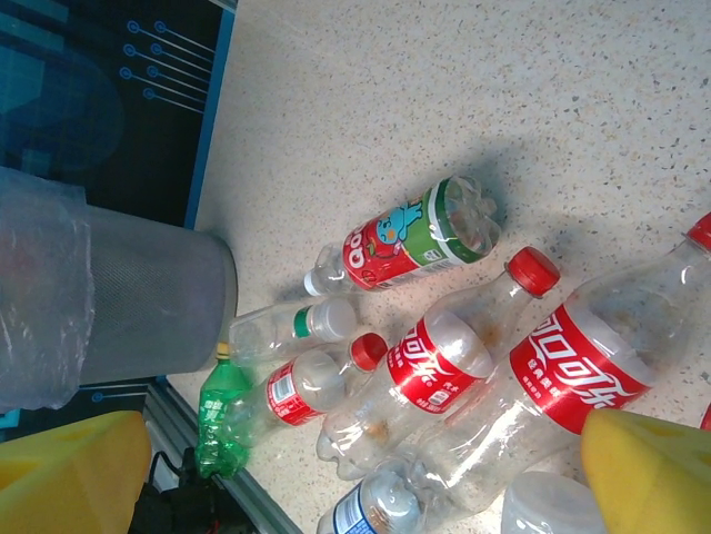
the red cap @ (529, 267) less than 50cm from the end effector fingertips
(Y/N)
Y
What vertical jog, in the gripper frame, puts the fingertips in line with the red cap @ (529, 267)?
down: 4.3cm
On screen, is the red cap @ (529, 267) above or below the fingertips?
above
